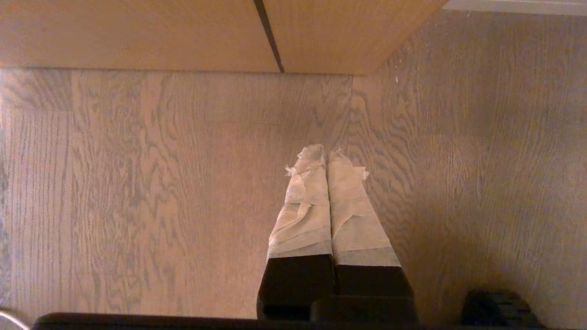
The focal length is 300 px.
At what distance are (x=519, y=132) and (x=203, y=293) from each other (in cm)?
66.6

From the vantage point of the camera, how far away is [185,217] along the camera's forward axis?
56.9 centimetres

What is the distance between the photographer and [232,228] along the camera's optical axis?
0.568 metres

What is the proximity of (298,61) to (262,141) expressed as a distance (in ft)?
0.547

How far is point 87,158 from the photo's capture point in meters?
0.563

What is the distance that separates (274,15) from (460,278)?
1.862 feet

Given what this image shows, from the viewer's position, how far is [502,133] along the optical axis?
53.7 centimetres

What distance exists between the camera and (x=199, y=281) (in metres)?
0.581

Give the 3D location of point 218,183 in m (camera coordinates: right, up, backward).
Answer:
(-0.141, -0.026, -0.560)

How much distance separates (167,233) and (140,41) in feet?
1.161

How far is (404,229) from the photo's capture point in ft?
1.836

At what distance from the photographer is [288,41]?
1.148 ft

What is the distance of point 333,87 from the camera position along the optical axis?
535 mm

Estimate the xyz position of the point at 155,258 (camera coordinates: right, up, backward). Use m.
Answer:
(-0.270, -0.175, -0.579)
